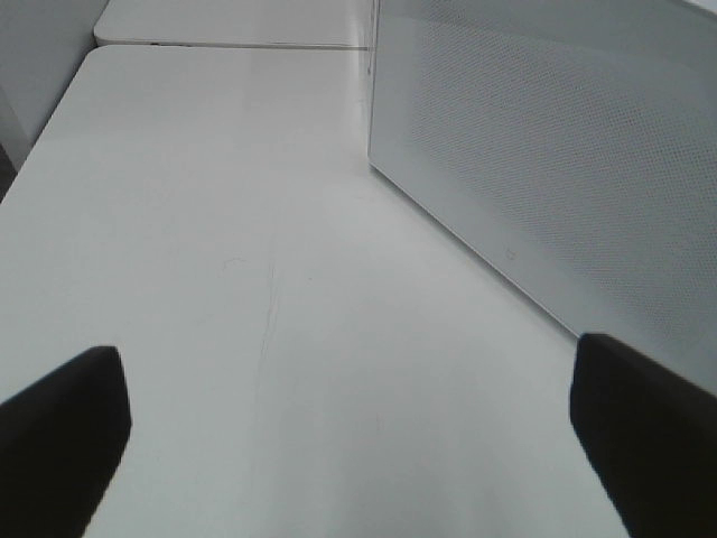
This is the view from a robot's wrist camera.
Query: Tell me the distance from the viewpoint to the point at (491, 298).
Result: 0.443 metres, roughly.
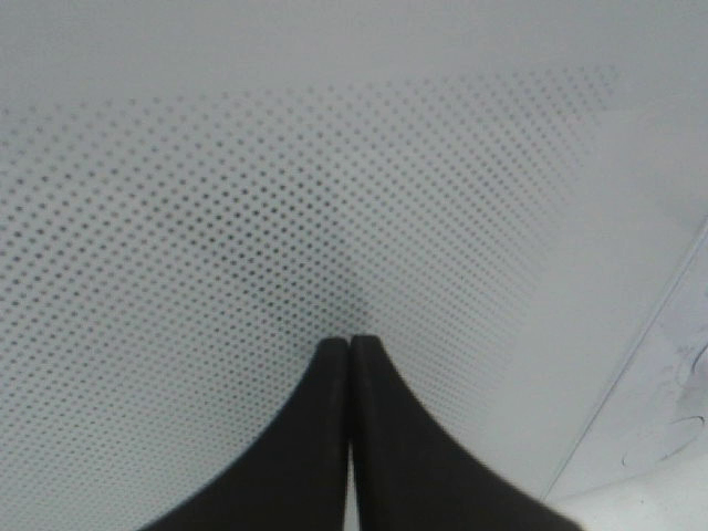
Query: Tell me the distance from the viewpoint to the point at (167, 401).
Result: 0.123 metres, roughly.
